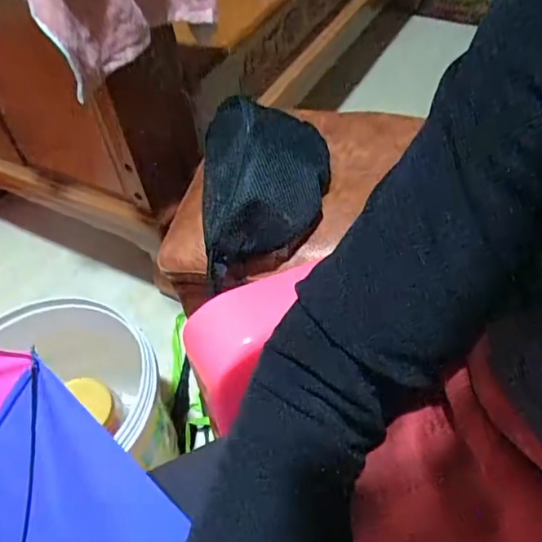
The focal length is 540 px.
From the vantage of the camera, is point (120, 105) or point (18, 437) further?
point (120, 105)

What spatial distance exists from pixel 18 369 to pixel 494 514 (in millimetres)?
270

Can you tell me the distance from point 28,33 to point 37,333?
0.36 m

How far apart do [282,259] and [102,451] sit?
0.31m

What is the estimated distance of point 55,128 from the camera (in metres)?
0.76

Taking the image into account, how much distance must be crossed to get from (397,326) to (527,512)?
90 mm

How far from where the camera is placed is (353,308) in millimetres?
261

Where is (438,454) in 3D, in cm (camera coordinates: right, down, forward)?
(8.0, 8.8, 25.8)

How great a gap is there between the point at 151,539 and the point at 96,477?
49 mm

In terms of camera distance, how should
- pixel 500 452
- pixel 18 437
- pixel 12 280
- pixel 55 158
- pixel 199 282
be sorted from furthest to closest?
1. pixel 12 280
2. pixel 55 158
3. pixel 199 282
4. pixel 18 437
5. pixel 500 452

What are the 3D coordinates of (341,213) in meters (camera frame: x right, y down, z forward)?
(0.079, -0.065, 0.606)

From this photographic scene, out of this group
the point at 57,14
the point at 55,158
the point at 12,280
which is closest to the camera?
the point at 57,14

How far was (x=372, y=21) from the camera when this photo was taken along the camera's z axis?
3.700 feet

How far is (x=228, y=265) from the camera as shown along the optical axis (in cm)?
56.1

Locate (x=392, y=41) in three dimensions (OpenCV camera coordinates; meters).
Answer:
(0.291, -0.552, 1.295)

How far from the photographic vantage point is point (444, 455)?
0.844 ft

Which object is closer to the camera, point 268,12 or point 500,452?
point 500,452

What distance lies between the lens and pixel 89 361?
0.77 meters

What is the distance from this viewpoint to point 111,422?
0.72m

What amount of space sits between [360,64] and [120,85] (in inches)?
30.76

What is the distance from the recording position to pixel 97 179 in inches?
30.24

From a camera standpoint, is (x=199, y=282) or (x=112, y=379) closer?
(x=199, y=282)

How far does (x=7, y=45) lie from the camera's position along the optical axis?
25.82 inches
